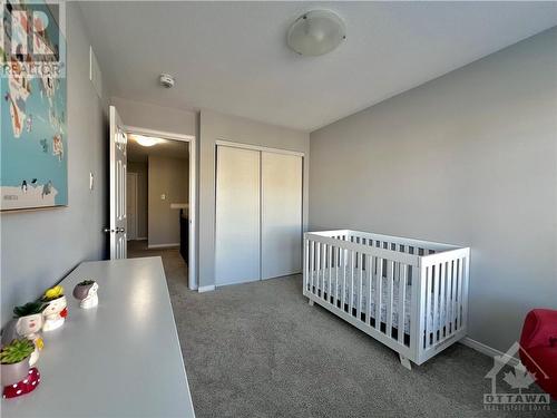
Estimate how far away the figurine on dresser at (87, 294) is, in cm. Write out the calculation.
Edges: (86, 279), (86, 309)
Actual span ≈ 11.7 cm
Span in the image = 309 - 279 = 30 px
Focal length ≈ 230 px
Depth = focal length · actual span / span in the image = 230 · 11.7 / 30 = 89.7 cm
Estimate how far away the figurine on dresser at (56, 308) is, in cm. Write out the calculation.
Edges: (55, 285), (55, 330)
Actual span ≈ 14.7 cm
Span in the image = 330 - 285 = 45 px
Depth = focal length · actual span / span in the image = 230 · 14.7 / 45 = 75.1 cm
